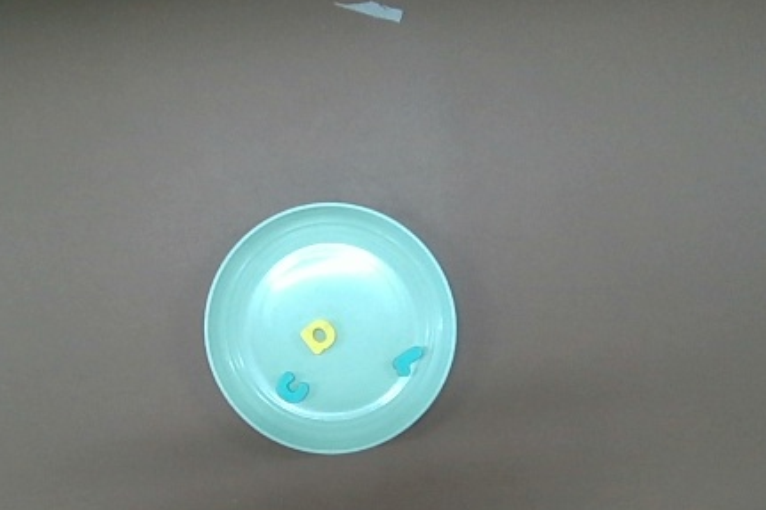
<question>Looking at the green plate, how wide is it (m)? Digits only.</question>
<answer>0.20</answer>
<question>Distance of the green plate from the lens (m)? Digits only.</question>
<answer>0.56</answer>
